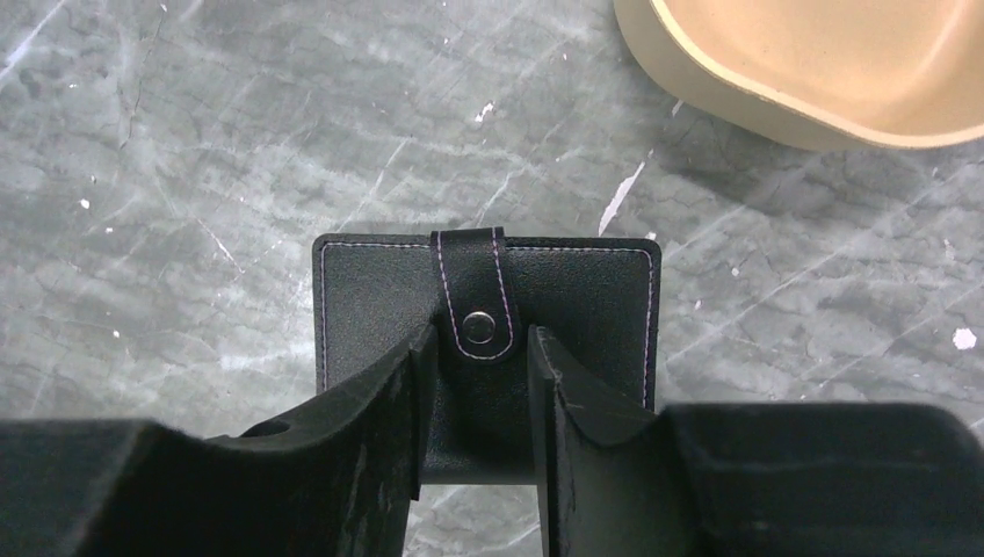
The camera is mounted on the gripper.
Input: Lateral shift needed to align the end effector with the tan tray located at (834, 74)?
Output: Maybe 100 millimetres right.
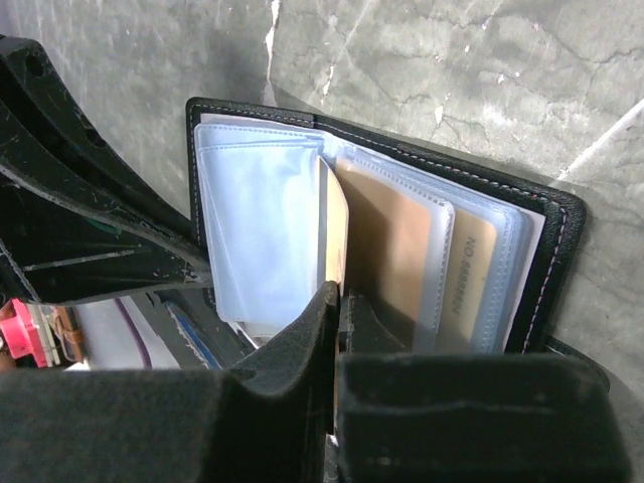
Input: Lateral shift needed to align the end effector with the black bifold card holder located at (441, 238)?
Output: Maybe 29 millimetres right.
